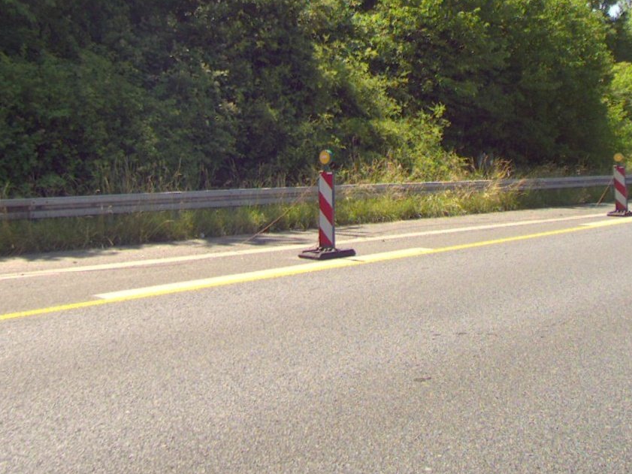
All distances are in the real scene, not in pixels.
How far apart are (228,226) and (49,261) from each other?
411 centimetres

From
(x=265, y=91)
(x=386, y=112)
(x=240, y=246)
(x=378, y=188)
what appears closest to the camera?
(x=240, y=246)

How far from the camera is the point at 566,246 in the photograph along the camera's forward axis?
12.3 metres

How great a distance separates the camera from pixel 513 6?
24041mm

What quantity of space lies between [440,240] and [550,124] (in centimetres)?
1633

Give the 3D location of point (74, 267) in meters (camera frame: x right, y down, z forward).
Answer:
(-3.10, 0.38, 9.37)

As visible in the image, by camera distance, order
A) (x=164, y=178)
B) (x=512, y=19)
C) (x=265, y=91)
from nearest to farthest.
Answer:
1. (x=164, y=178)
2. (x=265, y=91)
3. (x=512, y=19)

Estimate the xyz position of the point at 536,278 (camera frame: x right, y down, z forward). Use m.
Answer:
(2.57, 0.45, 9.21)

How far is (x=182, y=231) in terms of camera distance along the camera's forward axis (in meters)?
12.7

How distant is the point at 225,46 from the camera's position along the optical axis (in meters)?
18.2

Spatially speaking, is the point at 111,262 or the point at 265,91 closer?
the point at 111,262

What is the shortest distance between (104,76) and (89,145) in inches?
77.7

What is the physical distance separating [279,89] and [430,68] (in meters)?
8.25

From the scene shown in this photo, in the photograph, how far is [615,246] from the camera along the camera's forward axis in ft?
40.9

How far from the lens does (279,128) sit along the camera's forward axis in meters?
18.0

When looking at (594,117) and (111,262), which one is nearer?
(111,262)

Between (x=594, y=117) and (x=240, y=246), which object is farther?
(x=594, y=117)

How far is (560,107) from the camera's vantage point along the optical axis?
91.8ft

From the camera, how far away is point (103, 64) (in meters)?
14.3

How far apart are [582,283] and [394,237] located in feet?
15.0

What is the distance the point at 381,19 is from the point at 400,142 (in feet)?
14.8

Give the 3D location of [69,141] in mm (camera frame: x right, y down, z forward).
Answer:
(-4919, -1812, 14388)

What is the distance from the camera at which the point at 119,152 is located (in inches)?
533
